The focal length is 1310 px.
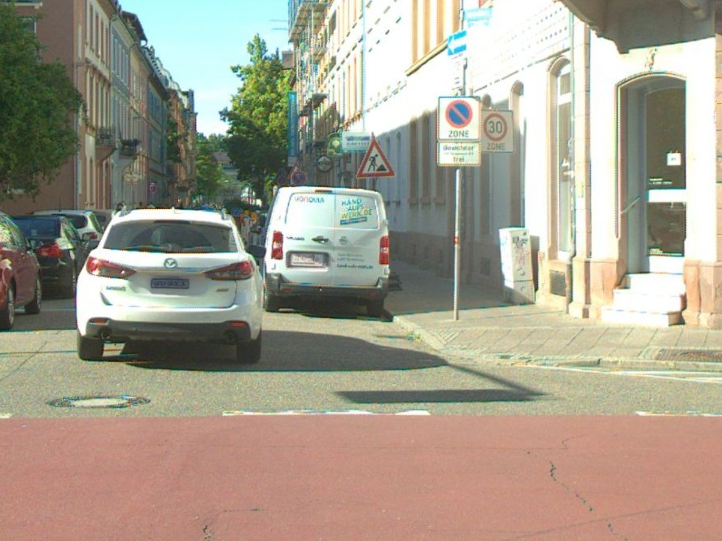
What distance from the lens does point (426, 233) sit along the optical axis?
32820mm

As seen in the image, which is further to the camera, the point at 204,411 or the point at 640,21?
the point at 640,21

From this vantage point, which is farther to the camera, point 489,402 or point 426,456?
point 489,402

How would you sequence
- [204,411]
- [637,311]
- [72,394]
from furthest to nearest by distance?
[637,311]
[72,394]
[204,411]

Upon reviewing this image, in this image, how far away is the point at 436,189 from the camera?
103ft

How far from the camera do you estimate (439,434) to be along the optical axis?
8.39 metres

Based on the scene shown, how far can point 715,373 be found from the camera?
41.2ft

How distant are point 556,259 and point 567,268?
635mm

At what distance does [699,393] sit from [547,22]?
997 cm

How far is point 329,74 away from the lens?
64503 millimetres

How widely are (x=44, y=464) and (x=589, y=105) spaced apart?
1168 cm

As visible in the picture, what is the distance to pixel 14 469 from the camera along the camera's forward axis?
7.29 metres

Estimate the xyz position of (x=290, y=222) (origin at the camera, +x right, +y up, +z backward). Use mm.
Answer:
(-1051, 677, -19588)

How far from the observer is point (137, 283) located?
11940mm

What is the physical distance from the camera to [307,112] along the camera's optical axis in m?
73.1

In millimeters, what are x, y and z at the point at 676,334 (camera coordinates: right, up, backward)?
(3667, -703, -15516)

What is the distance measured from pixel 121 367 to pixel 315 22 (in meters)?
55.8

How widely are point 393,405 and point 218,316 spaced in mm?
2639

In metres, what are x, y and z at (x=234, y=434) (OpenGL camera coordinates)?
(-0.80, -0.98, -8.26)

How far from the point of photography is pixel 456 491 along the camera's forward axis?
6.83 meters

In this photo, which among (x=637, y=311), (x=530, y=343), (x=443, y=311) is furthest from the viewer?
(x=443, y=311)

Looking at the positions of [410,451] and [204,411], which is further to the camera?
[204,411]

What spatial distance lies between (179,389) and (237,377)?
3.28ft
